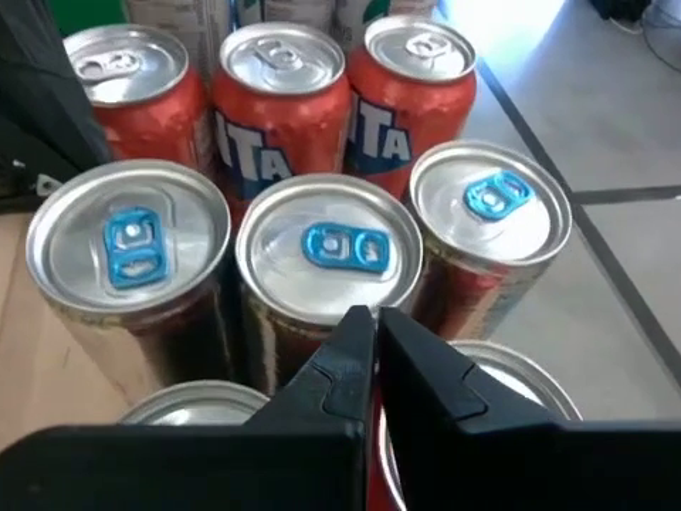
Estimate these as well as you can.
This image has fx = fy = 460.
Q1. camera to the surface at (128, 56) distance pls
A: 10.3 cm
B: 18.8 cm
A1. B

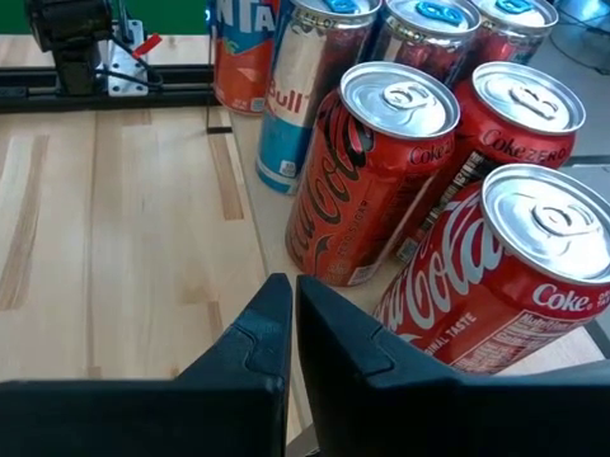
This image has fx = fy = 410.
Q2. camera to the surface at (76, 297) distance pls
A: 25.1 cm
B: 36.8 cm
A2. B

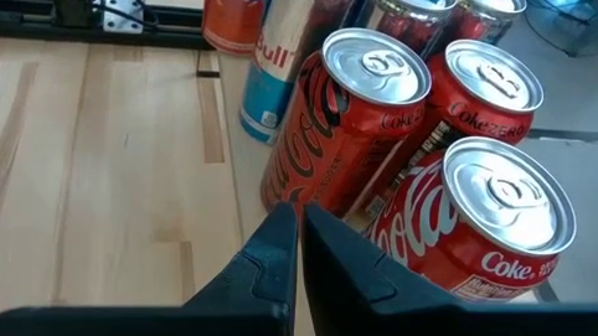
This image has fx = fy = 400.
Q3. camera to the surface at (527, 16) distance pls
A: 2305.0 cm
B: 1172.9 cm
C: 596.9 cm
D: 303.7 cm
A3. D

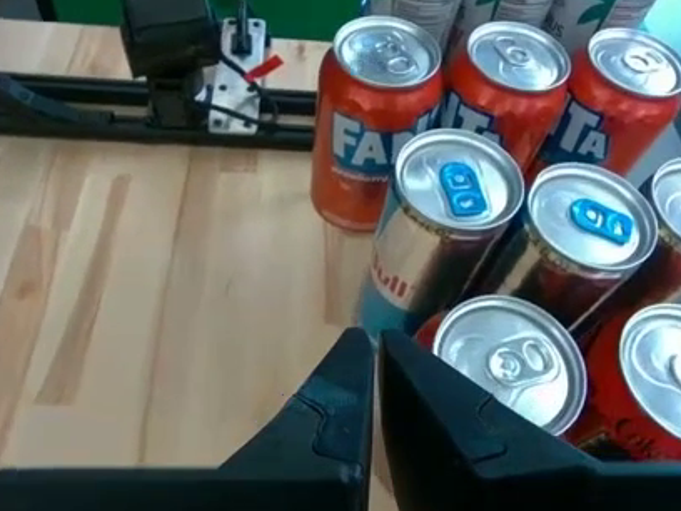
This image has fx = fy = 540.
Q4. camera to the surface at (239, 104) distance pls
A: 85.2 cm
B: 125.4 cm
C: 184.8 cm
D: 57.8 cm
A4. D

